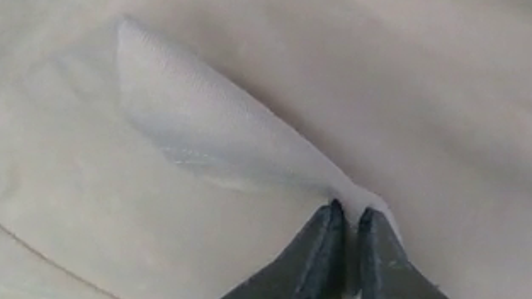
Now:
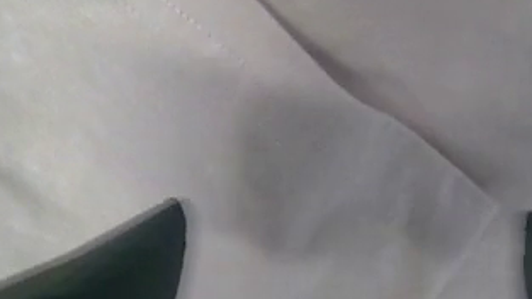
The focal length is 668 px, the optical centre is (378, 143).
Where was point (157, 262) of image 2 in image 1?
on the gripper
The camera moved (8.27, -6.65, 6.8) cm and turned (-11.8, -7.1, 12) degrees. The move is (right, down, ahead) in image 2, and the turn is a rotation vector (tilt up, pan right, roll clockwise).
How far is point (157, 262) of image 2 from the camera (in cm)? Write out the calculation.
Same point in image 1: it moves with the camera, so can't triangulate
Depth ~ 12.8 cm
